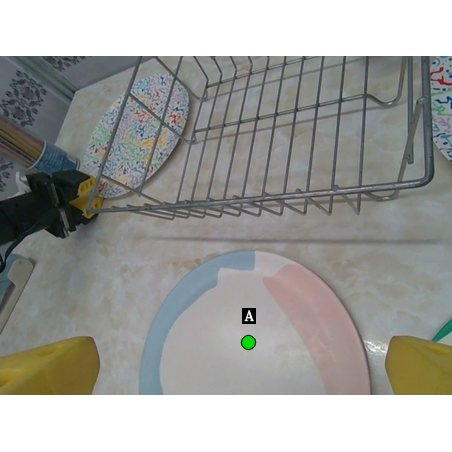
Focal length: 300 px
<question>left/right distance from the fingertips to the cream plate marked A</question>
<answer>right 8 millimetres</answer>
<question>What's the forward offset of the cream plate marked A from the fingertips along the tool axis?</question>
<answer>about 158 millimetres</answer>
